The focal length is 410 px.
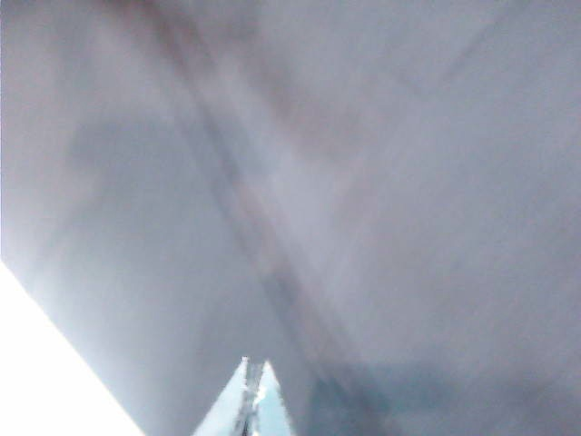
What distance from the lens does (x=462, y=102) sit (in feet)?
0.663

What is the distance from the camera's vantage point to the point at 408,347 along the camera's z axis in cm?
16.1

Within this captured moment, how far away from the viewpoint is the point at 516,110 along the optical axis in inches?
7.89

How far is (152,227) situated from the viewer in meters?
0.173

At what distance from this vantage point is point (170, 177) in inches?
7.13

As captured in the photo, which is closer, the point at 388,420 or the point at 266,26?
the point at 388,420

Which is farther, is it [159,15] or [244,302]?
[159,15]

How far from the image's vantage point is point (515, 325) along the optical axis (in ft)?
0.546

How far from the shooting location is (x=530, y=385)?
0.520ft

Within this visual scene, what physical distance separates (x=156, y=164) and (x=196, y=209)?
0.092ft

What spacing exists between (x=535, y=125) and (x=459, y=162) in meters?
0.043

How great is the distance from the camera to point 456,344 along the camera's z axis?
0.533 ft

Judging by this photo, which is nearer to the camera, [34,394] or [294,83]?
[34,394]

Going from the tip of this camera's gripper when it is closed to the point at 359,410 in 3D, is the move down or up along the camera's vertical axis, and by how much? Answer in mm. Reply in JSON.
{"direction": "down", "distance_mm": 34}

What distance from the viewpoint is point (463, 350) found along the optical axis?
162mm

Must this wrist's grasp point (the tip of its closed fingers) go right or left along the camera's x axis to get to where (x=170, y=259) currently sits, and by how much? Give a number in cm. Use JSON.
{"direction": "left", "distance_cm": 4.2}

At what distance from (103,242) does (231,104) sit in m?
0.085

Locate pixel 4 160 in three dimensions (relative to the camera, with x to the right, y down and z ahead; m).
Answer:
(-0.126, -0.024, 0.179)

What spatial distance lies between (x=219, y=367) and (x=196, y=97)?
0.398ft

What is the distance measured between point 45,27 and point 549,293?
0.867 ft

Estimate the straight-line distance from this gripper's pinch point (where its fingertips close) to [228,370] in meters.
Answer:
0.065

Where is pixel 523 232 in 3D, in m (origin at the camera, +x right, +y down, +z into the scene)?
(0.099, 0.007, 0.181)

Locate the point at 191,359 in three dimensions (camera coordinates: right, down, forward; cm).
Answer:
(-3.9, 5.4, 15.6)

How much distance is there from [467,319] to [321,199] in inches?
3.03

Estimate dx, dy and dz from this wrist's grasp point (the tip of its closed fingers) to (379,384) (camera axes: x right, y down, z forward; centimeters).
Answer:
(4.0, 2.6, 6.0)
